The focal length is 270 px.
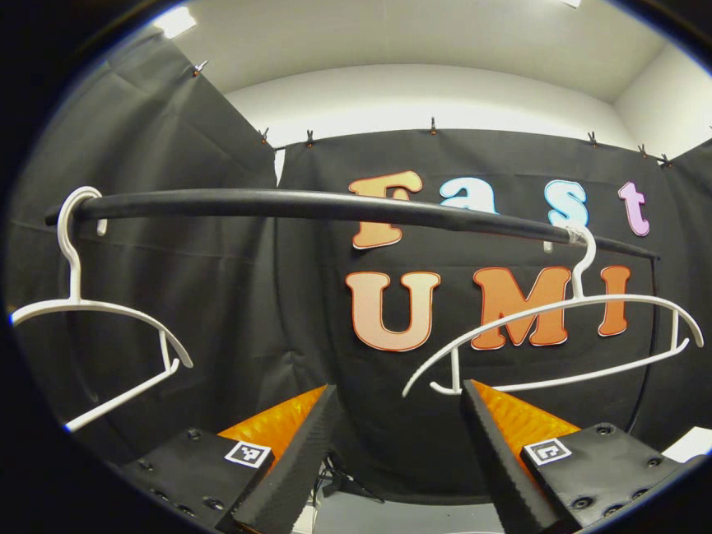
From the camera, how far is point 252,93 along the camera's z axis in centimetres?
165.9

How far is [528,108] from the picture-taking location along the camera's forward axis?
1.033 m

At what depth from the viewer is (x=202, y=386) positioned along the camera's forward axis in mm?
608

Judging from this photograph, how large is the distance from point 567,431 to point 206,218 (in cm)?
92.9

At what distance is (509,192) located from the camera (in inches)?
35.04

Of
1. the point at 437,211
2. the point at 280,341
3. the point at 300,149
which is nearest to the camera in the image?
the point at 437,211

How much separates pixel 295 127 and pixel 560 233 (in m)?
1.618

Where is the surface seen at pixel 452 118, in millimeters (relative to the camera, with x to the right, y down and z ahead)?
(465, -886, 1104)

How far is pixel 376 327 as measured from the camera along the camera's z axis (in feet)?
3.244

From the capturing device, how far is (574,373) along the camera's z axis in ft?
2.215

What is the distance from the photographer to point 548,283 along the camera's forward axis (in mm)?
773

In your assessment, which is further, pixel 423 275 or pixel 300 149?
pixel 300 149

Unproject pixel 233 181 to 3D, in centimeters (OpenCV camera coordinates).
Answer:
(-51.1, -38.6, 93.9)

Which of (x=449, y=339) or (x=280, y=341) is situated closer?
(x=449, y=339)

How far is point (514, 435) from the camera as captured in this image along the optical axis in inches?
2.75

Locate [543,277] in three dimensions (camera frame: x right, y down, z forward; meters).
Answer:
(0.678, 0.045, 0.783)

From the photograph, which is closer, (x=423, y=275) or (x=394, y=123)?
(x=423, y=275)

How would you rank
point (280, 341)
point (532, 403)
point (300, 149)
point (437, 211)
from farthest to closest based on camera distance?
point (300, 149)
point (280, 341)
point (532, 403)
point (437, 211)

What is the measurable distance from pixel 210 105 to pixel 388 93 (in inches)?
44.32

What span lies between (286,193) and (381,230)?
2.982ft

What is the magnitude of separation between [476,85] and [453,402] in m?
2.074

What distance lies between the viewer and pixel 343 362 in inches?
40.48

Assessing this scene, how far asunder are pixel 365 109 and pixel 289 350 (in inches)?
58.64
